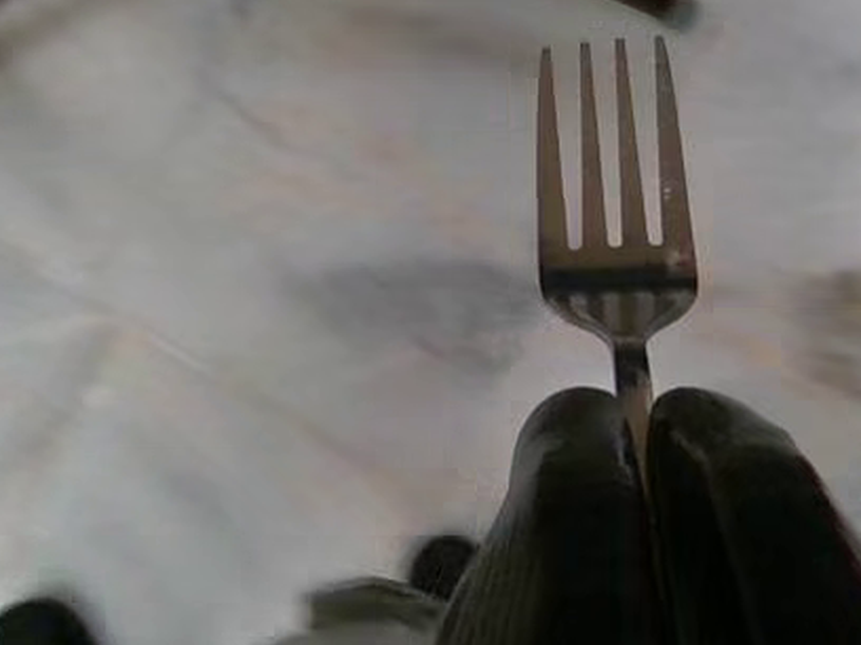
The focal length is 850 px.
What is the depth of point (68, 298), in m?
0.68
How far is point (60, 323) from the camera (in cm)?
67.3
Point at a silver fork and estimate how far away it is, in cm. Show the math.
Pixel: (625, 291)
Edge pixels: (539, 264), (692, 251)
Size in the image = sqrt((692 - 539)^2 + (264 - 251)^2) = 154 px
True size ≈ 2.3 cm
Depth = focal length * true size / size in the image = 850 * 2.3 / 154 = 12.7 cm
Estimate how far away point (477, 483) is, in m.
0.64
